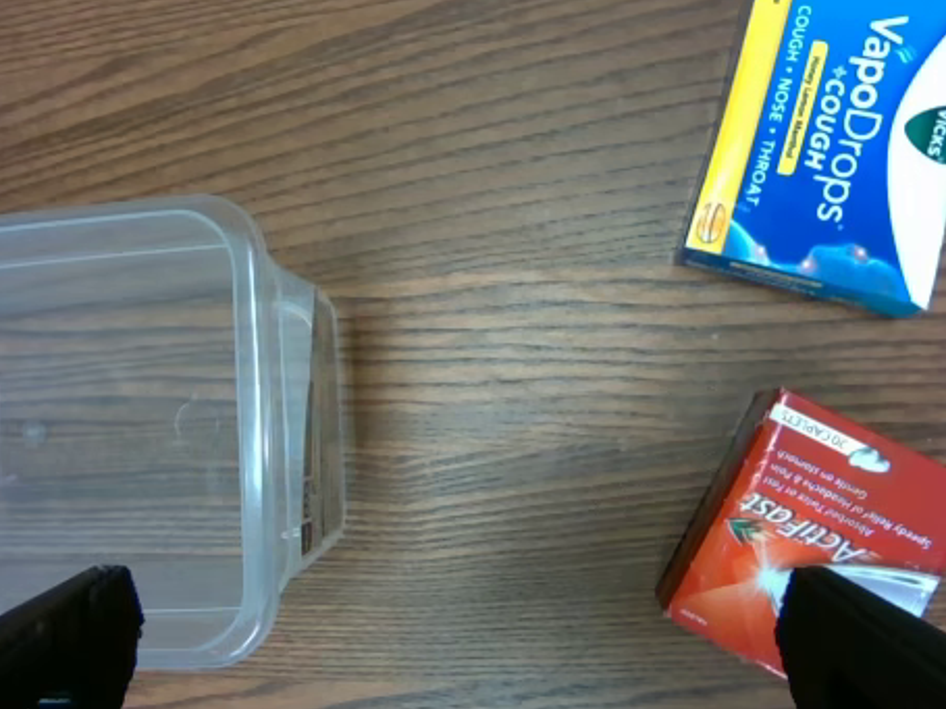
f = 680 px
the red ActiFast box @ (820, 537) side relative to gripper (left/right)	Right
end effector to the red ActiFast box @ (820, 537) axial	10.5 cm
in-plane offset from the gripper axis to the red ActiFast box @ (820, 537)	12.2 cm right; 7.5 cm down
